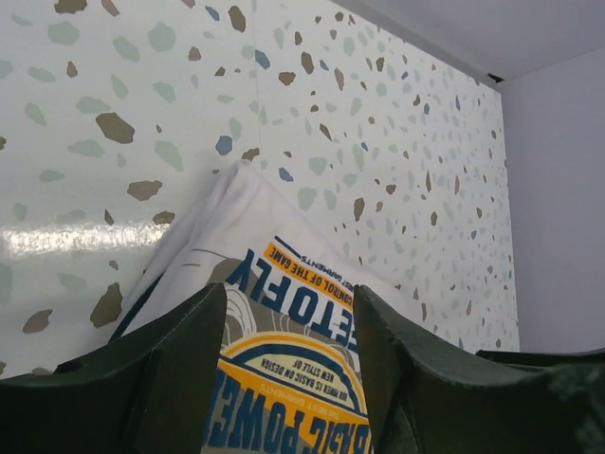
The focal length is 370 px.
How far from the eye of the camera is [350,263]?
12.58 inches

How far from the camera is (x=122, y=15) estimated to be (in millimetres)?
222

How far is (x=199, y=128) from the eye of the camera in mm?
251

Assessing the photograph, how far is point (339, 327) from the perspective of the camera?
0.285m

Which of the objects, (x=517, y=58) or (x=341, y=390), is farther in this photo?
(x=517, y=58)

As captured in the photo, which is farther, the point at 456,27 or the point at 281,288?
the point at 456,27

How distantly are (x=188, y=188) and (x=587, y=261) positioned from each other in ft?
2.075

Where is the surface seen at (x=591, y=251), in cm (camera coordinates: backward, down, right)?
(-57.4, 3.9, 46.0)

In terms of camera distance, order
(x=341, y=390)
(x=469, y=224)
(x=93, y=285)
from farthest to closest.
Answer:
(x=469, y=224), (x=341, y=390), (x=93, y=285)

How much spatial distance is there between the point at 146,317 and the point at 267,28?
0.772 ft

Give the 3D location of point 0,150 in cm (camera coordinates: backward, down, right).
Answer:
(-18.1, -3.7, -14.7)

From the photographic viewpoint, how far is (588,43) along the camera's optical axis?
54.3 cm

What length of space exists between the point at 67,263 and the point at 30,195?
0.038 m

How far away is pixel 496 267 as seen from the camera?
565mm

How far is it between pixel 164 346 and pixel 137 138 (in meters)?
0.175

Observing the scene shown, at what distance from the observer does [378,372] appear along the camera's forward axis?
95 mm

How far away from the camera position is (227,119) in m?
0.265

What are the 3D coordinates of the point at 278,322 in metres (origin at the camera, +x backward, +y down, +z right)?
(-0.256, 0.066, -0.017)

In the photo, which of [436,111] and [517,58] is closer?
[436,111]

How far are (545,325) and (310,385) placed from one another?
1.798 ft

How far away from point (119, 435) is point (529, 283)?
72.0 centimetres

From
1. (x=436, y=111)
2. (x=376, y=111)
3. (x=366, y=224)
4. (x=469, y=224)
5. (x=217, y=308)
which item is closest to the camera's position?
(x=217, y=308)

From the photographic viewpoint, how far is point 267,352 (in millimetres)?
247
